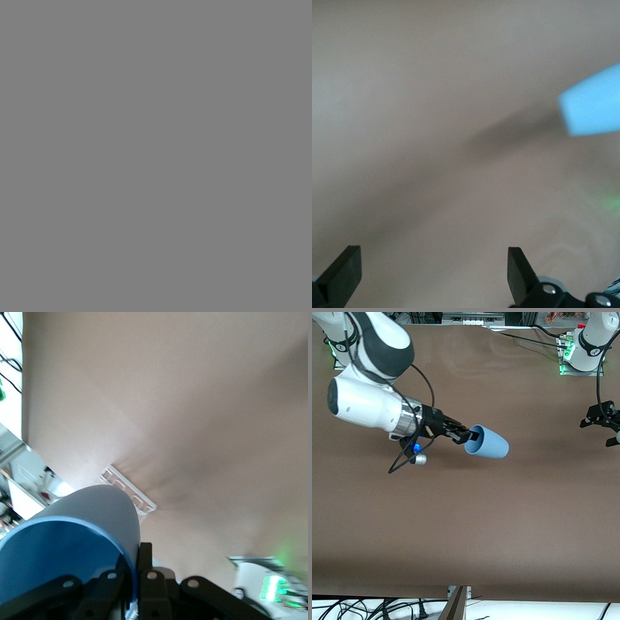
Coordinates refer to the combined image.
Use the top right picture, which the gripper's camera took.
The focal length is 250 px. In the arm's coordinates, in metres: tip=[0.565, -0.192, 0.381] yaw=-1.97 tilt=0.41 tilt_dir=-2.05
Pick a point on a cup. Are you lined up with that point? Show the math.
Cup: pixel (609, 103)
Spot straight below the gripper: (371, 167)
Offset right in the image ~ 0.234 m
Offset up in the image ~ 0.106 m
Image right, in the arm's axes = (cos(yaw), sin(yaw)) = (cos(-1.97), sin(-1.97)) = (-0.389, -0.921)
Image up, in the arm's axes = (-sin(yaw), cos(yaw)) = (0.921, -0.389)
Move = offset right * image right + offset up * image up = 0.234 * (-0.389, -0.921) + 0.106 * (0.921, -0.389) = (0.007, -0.257) m
Goal = tip + move = (0.565, -0.192) + (0.007, -0.257) = (0.572, -0.449) m
Distance to move = sqrt(0.007**2 + (-0.257)**2) = 0.257 m
Lined up (within 0.02 m)? 0.257 >= 0.02, so no
